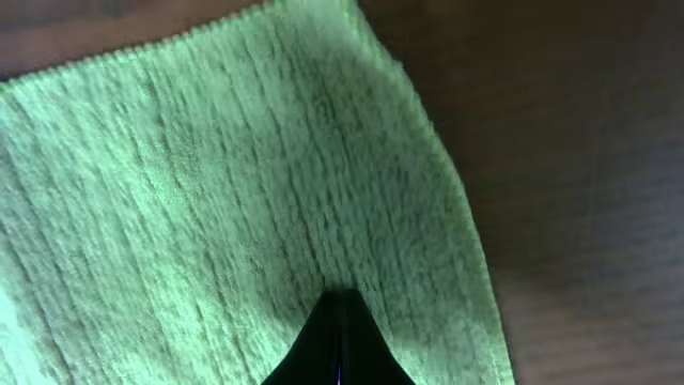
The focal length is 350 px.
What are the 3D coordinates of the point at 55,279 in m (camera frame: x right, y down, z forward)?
(-0.082, 0.025, 0.099)

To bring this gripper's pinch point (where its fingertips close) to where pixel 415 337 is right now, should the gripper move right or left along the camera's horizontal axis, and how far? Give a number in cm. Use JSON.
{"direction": "right", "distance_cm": 2.1}

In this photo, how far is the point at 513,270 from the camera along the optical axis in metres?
0.091

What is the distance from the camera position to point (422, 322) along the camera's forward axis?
3.69 inches

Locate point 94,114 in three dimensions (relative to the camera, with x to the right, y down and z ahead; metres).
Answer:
(-0.064, -0.020, 0.089)

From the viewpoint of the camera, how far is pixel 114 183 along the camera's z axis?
92 millimetres

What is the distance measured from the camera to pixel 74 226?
0.095 metres

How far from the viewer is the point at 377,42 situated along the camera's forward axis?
8.3 centimetres

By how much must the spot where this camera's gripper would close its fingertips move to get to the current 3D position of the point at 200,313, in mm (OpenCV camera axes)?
(-39, 0, 2)

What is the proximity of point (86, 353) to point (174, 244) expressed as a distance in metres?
0.046

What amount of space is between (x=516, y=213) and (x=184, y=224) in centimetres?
8.7

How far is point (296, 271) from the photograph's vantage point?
9.4 cm

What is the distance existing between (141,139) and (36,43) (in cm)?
3.9

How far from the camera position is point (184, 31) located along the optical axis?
8.6cm

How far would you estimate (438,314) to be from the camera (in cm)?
9.3

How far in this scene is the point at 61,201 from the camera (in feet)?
0.309

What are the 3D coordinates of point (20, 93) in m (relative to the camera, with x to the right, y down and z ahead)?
(-0.084, -0.026, 0.090)

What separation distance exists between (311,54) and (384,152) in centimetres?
3.0

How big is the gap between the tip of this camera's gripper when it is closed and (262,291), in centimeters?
2.2

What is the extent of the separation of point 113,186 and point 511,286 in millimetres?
109

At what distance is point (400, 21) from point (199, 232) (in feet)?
0.243
